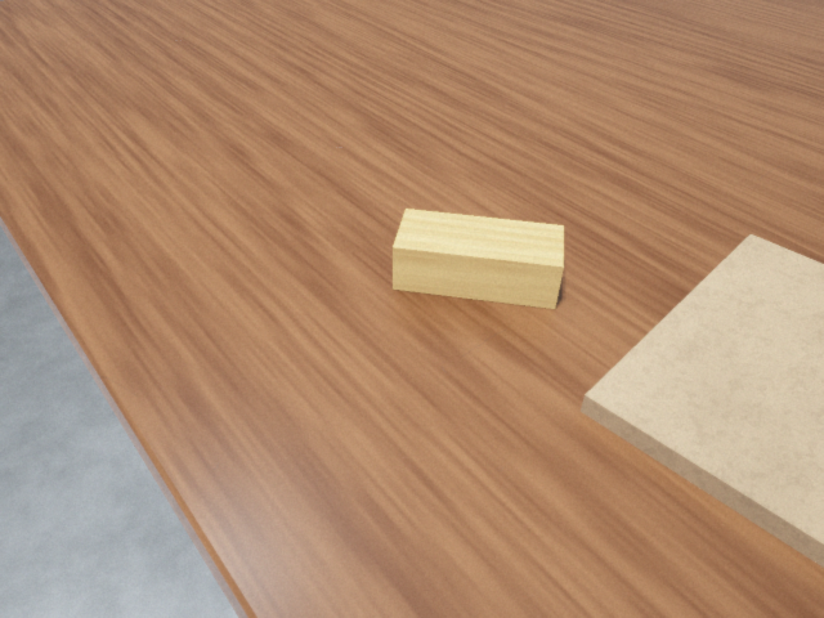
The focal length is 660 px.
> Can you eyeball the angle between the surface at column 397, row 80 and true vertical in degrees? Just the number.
90
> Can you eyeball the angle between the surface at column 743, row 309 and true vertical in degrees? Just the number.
90
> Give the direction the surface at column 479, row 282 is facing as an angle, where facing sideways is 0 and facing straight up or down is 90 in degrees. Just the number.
0
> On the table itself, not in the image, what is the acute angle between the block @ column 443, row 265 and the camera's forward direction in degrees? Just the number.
81
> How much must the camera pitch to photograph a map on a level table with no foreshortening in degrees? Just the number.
49
